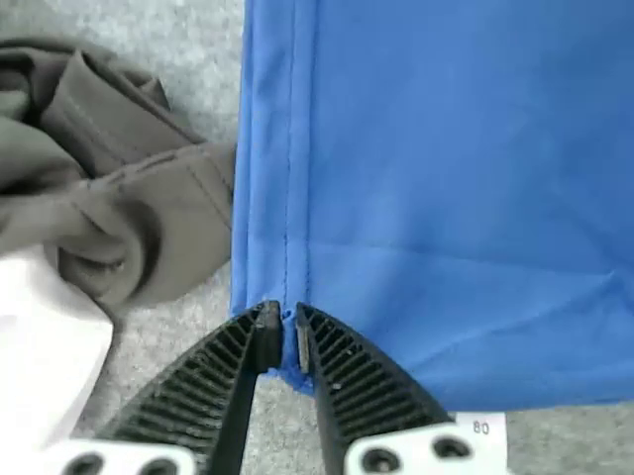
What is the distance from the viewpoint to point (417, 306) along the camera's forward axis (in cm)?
15.3

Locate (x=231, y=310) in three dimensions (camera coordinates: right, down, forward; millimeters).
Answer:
(-26, 27, 156)

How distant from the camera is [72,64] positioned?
14.5 centimetres

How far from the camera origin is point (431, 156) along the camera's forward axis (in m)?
0.150

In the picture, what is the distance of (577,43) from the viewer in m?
0.143

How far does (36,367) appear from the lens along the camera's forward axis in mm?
155

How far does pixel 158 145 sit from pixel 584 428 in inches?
7.25

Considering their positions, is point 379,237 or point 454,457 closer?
point 454,457

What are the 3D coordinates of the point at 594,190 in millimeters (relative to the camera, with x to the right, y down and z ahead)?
(95, -14, 150)

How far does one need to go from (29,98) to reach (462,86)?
0.467ft

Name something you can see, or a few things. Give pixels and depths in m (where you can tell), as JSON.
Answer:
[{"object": "white size tag", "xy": [480, 428]}, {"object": "blue shirt", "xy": [446, 198], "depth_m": 0.150}, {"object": "crumpled grey-brown shirt", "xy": [110, 219]}]

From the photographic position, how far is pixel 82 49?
14.6 cm

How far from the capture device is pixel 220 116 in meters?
0.150

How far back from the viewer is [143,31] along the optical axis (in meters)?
0.146

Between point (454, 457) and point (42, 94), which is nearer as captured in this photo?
point (454, 457)

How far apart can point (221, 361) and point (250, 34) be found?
0.102 metres

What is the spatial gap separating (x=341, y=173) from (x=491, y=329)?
7.3 centimetres
